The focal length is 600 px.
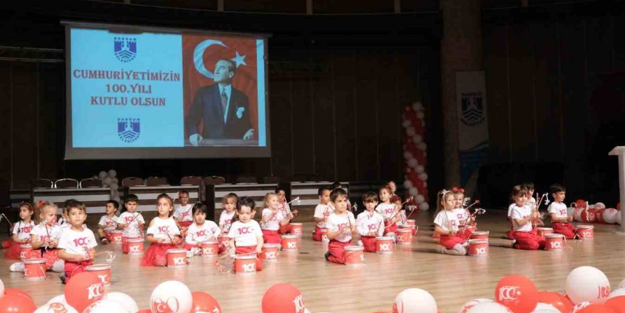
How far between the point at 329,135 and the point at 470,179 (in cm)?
378

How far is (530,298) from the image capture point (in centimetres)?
333

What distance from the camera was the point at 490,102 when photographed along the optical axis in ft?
51.3

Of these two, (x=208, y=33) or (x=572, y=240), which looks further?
(x=208, y=33)

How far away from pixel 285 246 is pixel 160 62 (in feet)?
21.0

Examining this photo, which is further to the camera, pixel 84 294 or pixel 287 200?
pixel 287 200

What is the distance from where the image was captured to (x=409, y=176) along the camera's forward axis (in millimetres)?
14959

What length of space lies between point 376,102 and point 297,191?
443cm

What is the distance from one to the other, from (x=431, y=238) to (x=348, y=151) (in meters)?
7.01

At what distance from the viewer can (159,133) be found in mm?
12507

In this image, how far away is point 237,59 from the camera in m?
13.5

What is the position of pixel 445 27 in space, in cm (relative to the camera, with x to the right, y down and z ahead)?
(320, -309, 1457)

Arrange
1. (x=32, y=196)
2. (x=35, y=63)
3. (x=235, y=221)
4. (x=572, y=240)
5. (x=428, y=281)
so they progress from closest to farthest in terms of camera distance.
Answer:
(x=428, y=281) < (x=235, y=221) < (x=572, y=240) < (x=32, y=196) < (x=35, y=63)

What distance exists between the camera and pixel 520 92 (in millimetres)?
15600

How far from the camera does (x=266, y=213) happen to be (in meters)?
8.42

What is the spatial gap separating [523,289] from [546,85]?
13279 millimetres

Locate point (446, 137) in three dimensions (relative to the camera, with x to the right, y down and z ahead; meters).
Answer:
(3.23, -0.45, 14.66)

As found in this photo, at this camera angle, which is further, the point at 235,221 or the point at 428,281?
the point at 235,221

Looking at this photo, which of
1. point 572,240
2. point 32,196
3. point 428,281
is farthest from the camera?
point 32,196

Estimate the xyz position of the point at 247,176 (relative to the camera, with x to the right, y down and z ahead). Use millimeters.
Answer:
(-1476, 463, 13560)

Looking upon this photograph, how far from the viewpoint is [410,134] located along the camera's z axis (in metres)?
15.1

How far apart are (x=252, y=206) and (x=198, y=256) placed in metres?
1.43

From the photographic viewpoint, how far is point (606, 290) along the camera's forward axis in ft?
12.1
